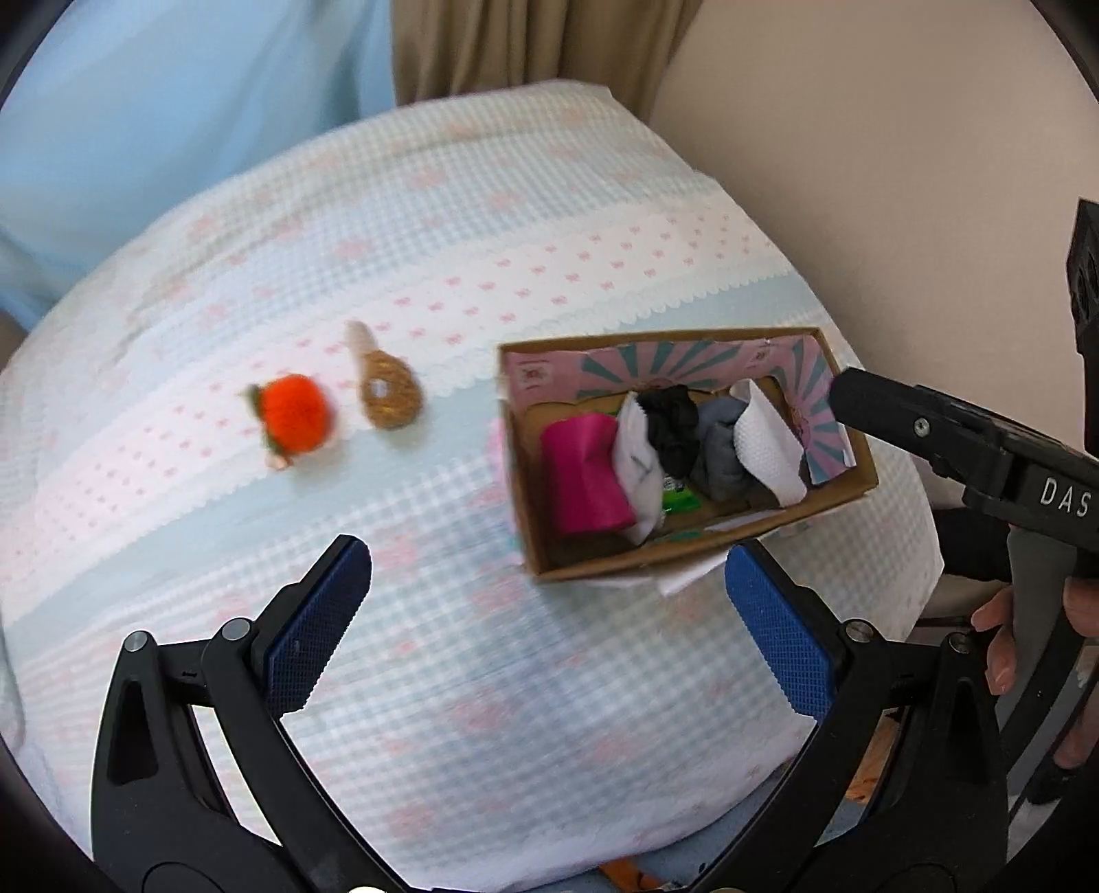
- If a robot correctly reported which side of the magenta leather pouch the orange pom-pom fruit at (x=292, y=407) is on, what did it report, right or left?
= left
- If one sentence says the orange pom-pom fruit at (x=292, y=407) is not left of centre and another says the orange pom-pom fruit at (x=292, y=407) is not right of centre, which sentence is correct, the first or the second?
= the second
